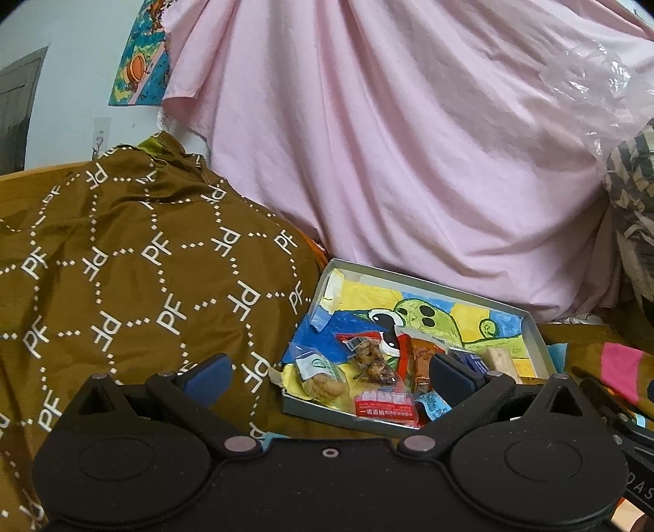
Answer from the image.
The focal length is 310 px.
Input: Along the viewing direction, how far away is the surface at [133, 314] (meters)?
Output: approximately 0.243 meters
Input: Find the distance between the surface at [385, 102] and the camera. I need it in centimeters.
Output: approximately 42.3 centimeters
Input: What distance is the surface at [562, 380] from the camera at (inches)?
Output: approximately 3.0 inches
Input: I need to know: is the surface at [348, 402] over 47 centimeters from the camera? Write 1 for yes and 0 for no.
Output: 0
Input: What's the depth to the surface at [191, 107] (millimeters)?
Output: approximately 452 millimeters
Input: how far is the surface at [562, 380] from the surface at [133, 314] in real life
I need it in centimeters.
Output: approximately 31.0 centimeters
